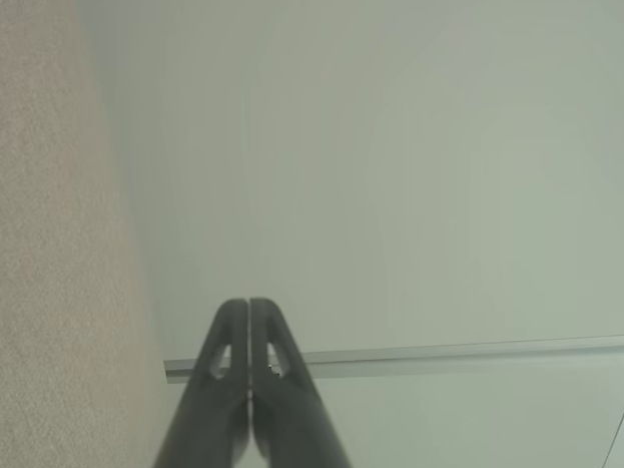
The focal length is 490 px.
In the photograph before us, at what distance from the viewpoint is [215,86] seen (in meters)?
0.539

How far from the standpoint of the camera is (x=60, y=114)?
0.293m

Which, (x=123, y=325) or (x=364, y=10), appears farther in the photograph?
(x=364, y=10)

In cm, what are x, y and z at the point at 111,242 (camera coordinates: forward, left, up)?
(38.1, 16.2, -0.7)

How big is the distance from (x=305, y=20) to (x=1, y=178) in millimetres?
378

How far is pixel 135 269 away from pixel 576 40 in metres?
0.497

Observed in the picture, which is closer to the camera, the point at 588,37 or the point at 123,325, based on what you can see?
the point at 123,325

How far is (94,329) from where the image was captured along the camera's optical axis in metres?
0.326

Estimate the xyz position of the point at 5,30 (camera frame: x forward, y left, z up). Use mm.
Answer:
(233, 155, 104)

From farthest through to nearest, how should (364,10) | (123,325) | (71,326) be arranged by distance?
(364,10) → (123,325) → (71,326)

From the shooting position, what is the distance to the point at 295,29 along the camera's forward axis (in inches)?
20.35

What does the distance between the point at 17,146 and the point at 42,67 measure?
63 mm

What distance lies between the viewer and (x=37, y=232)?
0.826 ft

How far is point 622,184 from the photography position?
23.90 inches

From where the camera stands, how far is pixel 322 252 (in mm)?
622

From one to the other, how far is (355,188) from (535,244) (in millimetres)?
237

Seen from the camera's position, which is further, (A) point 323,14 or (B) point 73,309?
(A) point 323,14

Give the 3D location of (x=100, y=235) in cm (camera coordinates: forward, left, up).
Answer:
(35.5, 16.0, -0.1)

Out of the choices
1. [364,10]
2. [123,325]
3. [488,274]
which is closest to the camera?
[123,325]

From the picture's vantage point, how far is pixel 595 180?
60.1 centimetres

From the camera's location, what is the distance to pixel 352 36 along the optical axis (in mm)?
517

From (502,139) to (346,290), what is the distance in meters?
0.253

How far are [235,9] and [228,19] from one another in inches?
0.48
